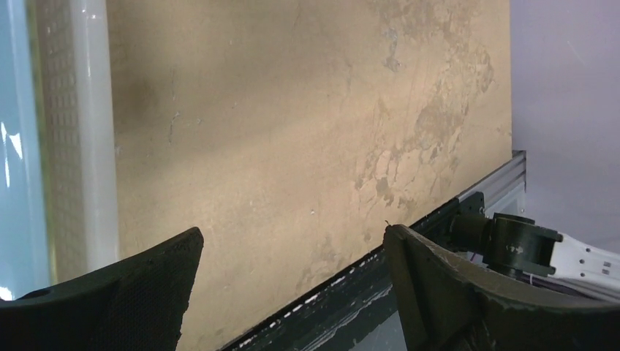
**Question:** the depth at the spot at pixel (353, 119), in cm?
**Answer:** About 39.9 centimetres

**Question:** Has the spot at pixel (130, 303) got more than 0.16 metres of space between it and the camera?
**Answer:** No

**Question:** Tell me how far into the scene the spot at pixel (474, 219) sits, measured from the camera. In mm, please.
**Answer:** About 518 millimetres

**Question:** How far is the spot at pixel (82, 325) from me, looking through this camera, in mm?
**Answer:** About 66 millimetres

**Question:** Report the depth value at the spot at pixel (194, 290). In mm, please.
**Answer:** About 307 millimetres

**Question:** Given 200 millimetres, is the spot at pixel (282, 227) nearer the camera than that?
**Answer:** No

